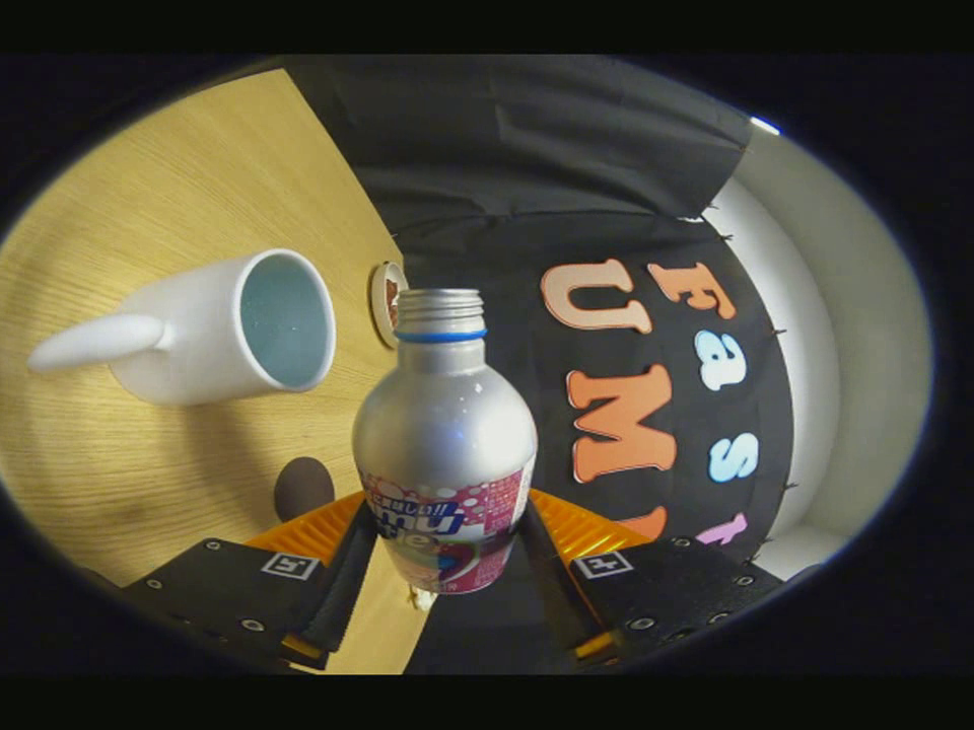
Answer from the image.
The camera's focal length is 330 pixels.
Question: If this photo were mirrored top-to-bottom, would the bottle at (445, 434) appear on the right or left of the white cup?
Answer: right

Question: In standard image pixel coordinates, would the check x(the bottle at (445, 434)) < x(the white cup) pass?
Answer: no

